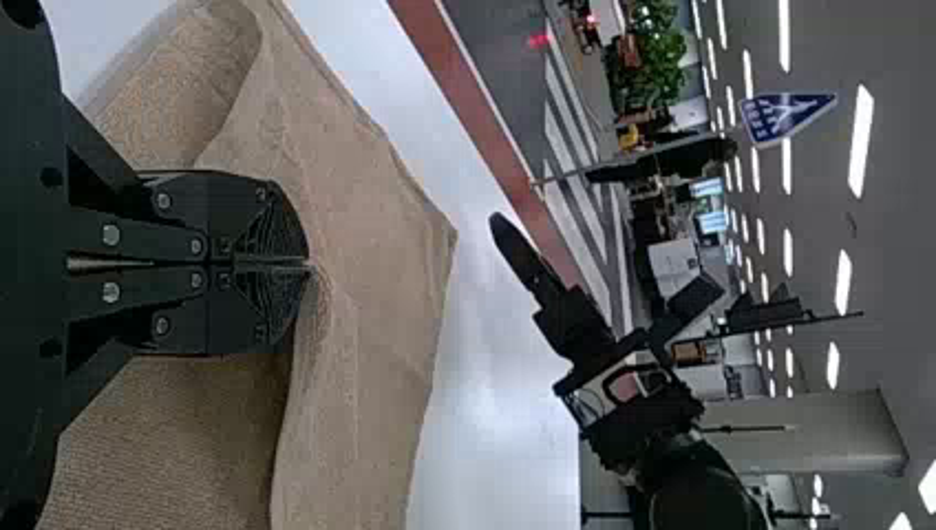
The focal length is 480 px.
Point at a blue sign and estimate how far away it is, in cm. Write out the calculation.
Pixel: (778, 115)
Endpoints: (746, 128), (817, 92)
Span in pixels = √((817 − 746)² + (128 − 92)²) = 80 px
Real span ≈ 47.2 cm
Depth = focal length × real span ÷ span in pixels = 480 × 47.2 ÷ 80 = 283.2 cm
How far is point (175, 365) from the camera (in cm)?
24.7
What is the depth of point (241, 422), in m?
0.273
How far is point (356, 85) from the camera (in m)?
0.455
